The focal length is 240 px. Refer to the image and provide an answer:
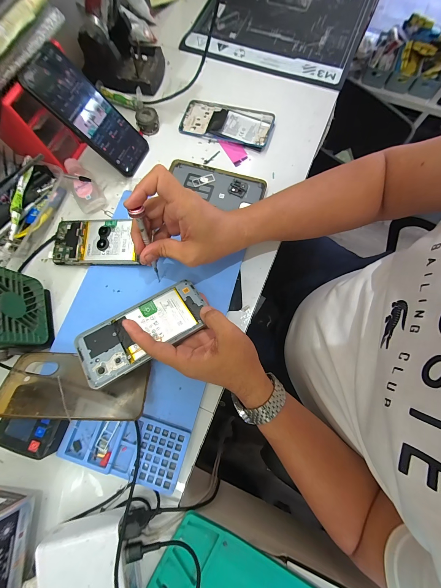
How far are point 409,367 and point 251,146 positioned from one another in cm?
39.9

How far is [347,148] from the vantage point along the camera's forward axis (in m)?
0.96

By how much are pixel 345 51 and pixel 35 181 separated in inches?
24.87

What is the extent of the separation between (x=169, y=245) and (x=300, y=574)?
408 mm

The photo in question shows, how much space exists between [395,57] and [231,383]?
5.048 ft

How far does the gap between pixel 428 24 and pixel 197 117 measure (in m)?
1.41

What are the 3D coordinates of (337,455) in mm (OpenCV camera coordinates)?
(142, 196, 285)

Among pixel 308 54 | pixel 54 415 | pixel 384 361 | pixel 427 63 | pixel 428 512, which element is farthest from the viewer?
pixel 427 63

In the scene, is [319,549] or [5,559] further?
[319,549]

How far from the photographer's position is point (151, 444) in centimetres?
29.3

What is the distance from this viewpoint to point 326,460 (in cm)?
28.2

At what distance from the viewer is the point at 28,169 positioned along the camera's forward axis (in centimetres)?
36.6

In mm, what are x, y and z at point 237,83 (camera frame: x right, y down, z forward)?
(34, -410, 459)

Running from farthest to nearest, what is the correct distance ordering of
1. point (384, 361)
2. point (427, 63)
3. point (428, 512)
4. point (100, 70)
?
point (427, 63) → point (100, 70) → point (384, 361) → point (428, 512)

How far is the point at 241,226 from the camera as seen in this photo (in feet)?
0.96

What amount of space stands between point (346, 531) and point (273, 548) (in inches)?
3.51

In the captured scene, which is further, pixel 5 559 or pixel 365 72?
pixel 365 72

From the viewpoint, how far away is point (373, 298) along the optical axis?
0.972 feet

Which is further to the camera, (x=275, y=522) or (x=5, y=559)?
(x=275, y=522)

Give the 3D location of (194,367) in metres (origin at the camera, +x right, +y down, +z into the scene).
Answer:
(-0.028, 0.080, 0.255)

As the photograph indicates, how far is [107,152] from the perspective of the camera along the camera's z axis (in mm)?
379

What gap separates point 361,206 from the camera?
322 millimetres

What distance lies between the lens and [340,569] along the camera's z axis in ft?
0.98
